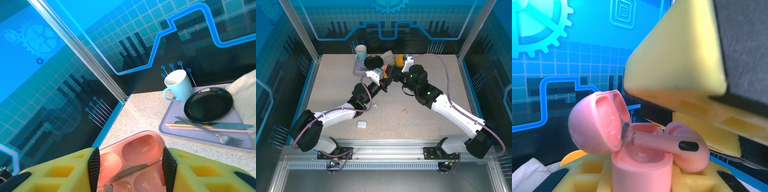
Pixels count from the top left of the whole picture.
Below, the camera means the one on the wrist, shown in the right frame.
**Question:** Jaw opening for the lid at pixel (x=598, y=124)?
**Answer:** 2.3cm.

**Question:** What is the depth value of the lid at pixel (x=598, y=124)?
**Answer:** 5.4cm.

